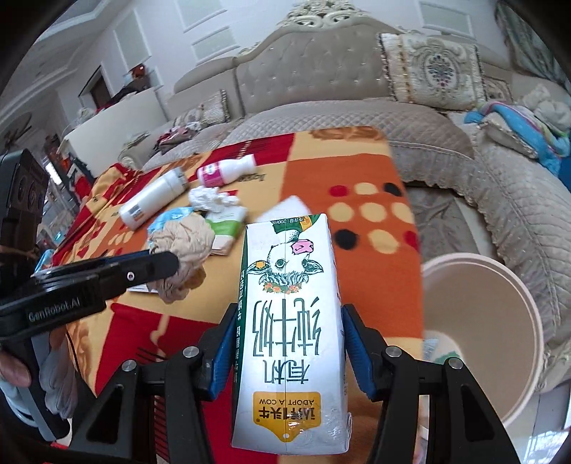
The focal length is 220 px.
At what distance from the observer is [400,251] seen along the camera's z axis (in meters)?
0.207

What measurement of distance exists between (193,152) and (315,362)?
140.1 centimetres

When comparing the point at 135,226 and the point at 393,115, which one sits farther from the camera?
the point at 393,115

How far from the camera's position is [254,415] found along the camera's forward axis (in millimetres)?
69

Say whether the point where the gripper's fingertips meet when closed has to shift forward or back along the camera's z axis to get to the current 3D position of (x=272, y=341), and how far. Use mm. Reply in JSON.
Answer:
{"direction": "back", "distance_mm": 43}

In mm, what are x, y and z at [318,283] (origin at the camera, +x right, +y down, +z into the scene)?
(13, 13, 97)

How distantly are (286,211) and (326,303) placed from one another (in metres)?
0.164

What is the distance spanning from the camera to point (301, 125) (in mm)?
955

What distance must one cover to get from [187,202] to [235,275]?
0.829ft

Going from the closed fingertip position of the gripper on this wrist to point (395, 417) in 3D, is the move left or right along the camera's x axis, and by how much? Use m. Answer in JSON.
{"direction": "right", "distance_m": 0.029}

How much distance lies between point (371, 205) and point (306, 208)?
0.091 metres

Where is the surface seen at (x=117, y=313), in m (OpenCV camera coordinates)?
(-0.253, 0.089, 0.246)

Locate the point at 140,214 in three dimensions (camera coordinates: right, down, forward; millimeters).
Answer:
(-308, -82, 380)

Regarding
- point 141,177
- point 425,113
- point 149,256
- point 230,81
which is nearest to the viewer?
point 149,256

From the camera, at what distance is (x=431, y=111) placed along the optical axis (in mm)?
800

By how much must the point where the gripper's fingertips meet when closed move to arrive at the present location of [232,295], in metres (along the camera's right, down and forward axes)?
(-0.059, 0.008, 0.095)

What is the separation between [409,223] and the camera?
232 mm

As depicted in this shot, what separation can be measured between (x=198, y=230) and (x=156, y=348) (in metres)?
0.155

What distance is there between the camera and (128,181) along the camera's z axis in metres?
0.701

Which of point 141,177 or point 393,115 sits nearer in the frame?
point 141,177

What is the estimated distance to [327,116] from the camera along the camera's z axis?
36.27 inches

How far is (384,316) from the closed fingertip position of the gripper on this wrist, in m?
0.092

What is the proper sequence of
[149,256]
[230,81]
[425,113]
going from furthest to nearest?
[230,81] > [425,113] > [149,256]

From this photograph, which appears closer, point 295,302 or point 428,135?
point 295,302

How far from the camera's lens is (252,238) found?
0.116m

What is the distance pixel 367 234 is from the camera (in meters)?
0.233

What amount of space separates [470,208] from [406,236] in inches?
38.83
